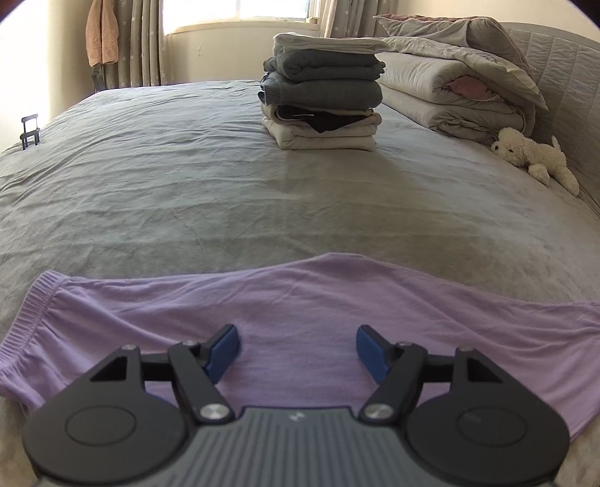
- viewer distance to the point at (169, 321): 0.16 metres.
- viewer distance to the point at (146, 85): 1.75 metres.
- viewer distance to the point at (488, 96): 0.59 metres.
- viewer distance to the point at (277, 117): 0.40 metres.
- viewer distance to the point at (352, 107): 0.40 metres.
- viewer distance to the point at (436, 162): 0.46 metres.
